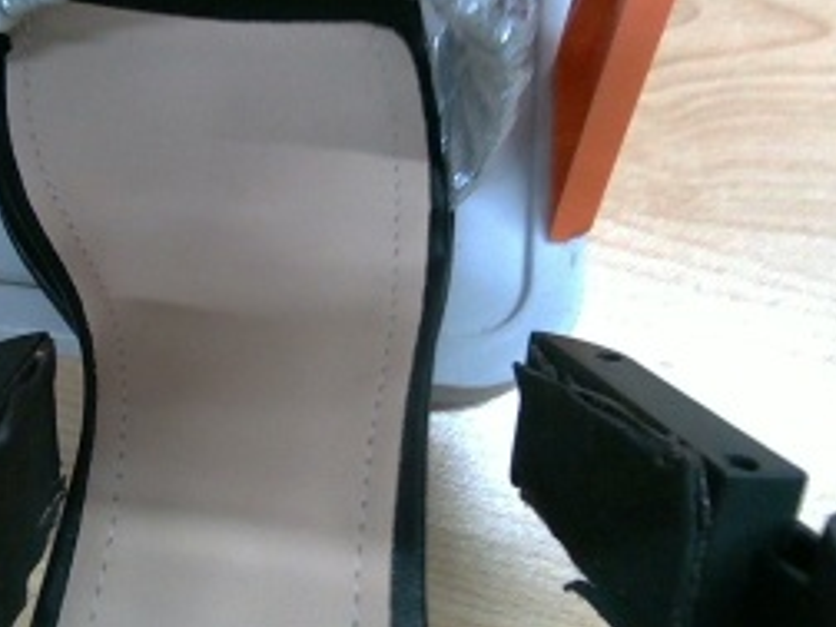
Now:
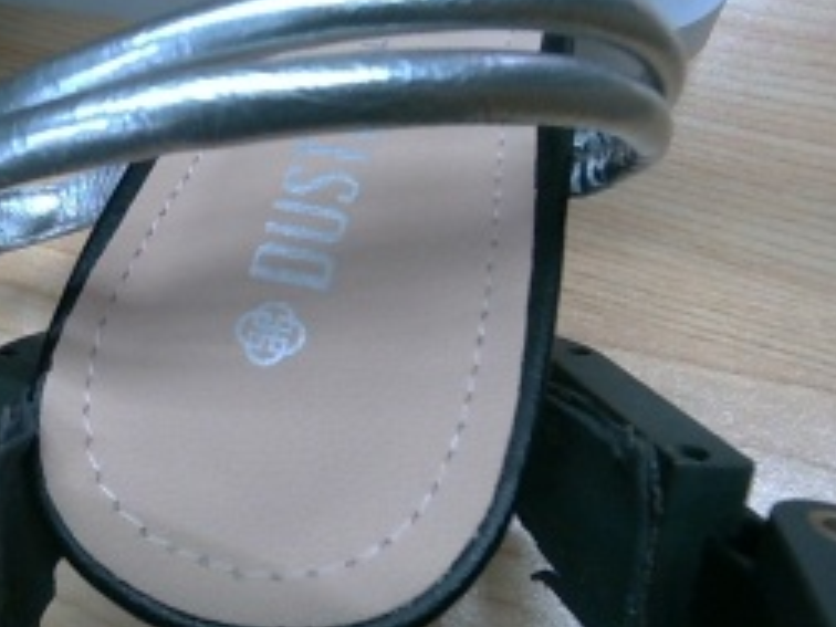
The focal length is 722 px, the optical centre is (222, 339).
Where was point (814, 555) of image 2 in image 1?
on the gripper
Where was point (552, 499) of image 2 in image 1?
on the gripper
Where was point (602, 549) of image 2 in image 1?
on the gripper
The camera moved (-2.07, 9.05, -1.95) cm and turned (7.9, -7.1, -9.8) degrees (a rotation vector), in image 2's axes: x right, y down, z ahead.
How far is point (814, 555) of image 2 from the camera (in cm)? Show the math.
In image 1: it moves with the camera, so can't triangulate
Estimated depth: about 5.7 cm
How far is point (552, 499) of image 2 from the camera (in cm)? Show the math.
In image 1: it moves with the camera, so can't triangulate
Estimated depth: about 8.2 cm
